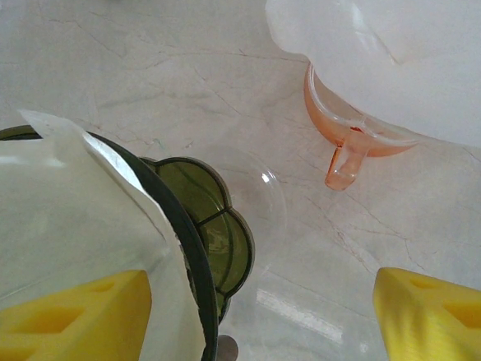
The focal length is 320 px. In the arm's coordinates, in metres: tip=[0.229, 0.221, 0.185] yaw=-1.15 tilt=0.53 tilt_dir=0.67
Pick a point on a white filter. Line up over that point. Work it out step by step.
White filter: at (417, 44)
Spot straight below the gripper: (289, 218)
Gap right in the picture ~ 0.068 m
Gap up in the picture ~ 0.095 m
Picture right, in the arm's axes = (cos(yaw), sin(yaw)) = (cos(-1.15), sin(-1.15)) = (0.408, -0.913)
Picture up, in the arm's axes = (-sin(yaw), cos(yaw)) = (0.913, 0.408)
Move = gap right * picture right + gap up * picture up = 0.068 * (0.408, -0.913) + 0.095 * (0.913, 0.408) = (0.114, -0.023) m
Target = tip + move = (0.229, 0.221) + (0.114, -0.023) = (0.343, 0.198) m
Length of the move = sqrt(0.114**2 + (-0.023)**2) = 0.116 m
Lined up before moving (within 0.02 m)? 0.116 >= 0.02, so no
